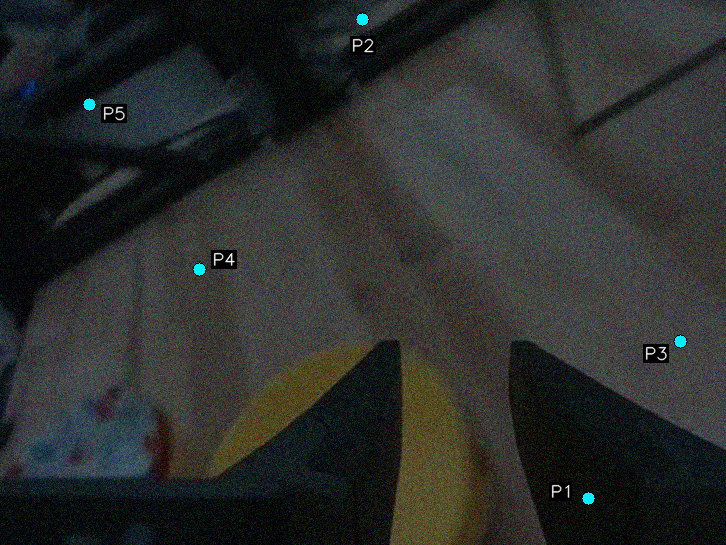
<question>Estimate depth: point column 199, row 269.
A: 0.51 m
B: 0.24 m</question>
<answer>A</answer>
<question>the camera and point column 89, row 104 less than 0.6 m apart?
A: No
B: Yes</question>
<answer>A</answer>
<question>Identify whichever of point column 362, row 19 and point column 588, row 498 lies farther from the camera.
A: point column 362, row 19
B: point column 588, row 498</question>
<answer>A</answer>
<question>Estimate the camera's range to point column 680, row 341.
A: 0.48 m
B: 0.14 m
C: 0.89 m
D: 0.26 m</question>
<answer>D</answer>
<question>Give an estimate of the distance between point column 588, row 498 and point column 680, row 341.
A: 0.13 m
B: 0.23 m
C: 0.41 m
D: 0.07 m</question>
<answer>B</answer>
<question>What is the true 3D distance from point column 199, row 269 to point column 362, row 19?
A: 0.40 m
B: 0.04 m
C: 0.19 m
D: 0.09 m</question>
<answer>A</answer>
